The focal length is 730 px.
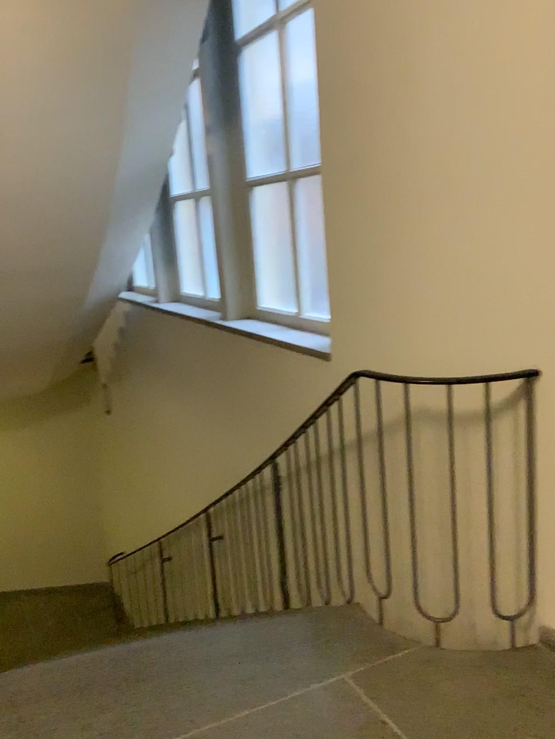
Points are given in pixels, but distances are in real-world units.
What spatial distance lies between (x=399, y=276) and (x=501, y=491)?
924 mm

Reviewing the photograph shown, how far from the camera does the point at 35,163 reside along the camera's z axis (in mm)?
4059

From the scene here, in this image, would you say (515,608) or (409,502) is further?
(409,502)

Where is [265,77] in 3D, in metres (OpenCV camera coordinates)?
(-0.07, -1.76, 4.34)

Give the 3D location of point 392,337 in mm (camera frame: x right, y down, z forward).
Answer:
(478, -132, 3026)

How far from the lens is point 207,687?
2.31 meters

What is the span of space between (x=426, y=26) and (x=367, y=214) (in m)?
0.78

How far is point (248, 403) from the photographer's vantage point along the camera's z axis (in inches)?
181

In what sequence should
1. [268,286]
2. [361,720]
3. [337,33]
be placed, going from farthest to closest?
[268,286]
[337,33]
[361,720]

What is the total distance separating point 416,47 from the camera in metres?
2.56

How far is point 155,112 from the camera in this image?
403 centimetres

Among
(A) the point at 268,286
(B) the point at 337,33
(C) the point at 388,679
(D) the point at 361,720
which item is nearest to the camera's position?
(D) the point at 361,720

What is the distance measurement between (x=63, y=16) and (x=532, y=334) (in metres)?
2.43

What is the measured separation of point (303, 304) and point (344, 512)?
183 centimetres

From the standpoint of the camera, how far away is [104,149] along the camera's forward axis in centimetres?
412

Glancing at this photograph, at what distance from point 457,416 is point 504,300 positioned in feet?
1.71

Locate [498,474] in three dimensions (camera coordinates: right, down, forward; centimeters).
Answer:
(76, 36, 252)

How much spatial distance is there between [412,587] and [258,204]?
2731 mm

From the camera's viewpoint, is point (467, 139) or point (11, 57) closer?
point (467, 139)

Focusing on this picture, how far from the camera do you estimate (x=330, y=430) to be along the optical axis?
11.6 ft

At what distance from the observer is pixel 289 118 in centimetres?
417

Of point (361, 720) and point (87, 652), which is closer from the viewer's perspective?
point (361, 720)

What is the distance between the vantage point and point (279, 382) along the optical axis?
4216 millimetres
